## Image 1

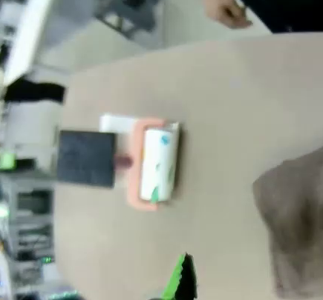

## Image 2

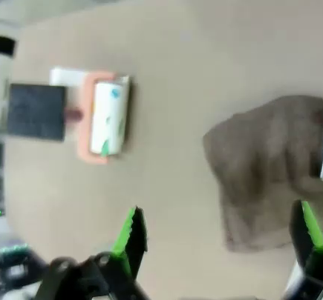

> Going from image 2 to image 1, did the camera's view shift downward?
No
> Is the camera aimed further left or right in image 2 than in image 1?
Right
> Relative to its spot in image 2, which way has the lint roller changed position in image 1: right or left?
Right
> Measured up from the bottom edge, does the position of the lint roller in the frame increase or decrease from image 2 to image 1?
Decrease
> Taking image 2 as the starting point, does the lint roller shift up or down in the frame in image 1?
Down
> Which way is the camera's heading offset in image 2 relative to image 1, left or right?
Right
